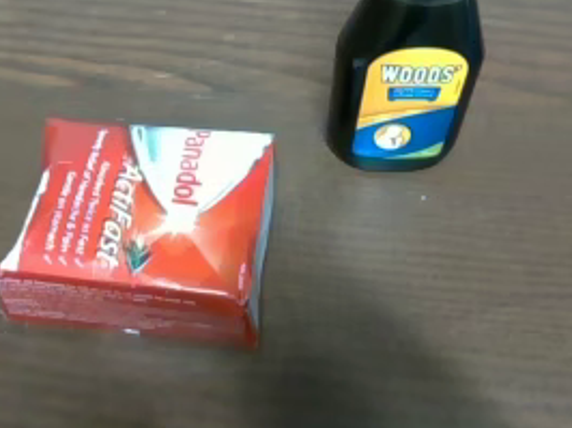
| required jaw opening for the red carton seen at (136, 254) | 3.0 inches |
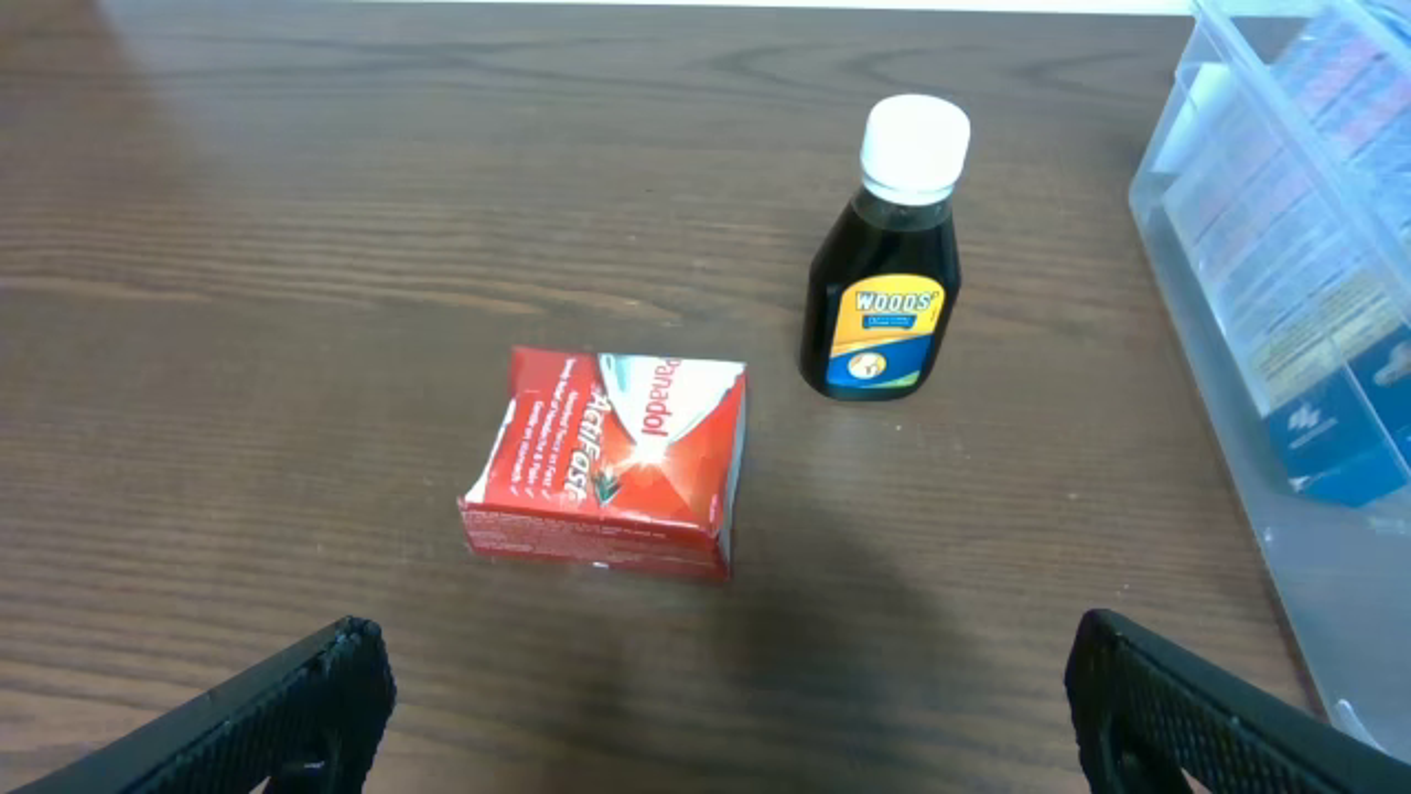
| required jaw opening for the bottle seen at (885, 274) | 1.7 inches |
